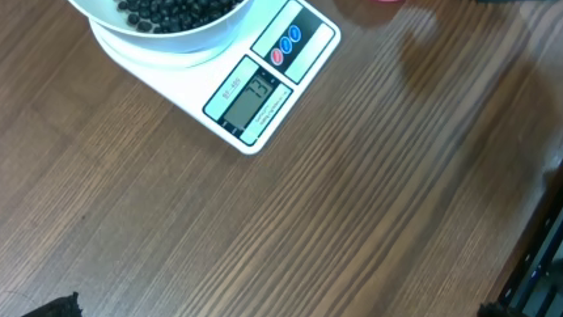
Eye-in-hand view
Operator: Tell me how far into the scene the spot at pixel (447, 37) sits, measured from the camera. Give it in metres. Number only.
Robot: 0.433
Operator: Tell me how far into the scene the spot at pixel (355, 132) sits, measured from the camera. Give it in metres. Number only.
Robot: 0.405
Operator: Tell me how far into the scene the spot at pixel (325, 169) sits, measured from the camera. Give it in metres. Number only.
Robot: 0.396
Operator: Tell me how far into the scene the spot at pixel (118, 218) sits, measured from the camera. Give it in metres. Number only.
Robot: 0.374
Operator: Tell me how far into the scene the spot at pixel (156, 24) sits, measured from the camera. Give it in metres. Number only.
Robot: 0.368
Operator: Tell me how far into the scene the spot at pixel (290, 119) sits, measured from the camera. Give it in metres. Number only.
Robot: 0.403
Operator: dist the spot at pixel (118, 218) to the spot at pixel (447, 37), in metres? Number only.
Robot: 0.363
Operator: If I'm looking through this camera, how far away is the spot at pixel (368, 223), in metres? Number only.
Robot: 0.389
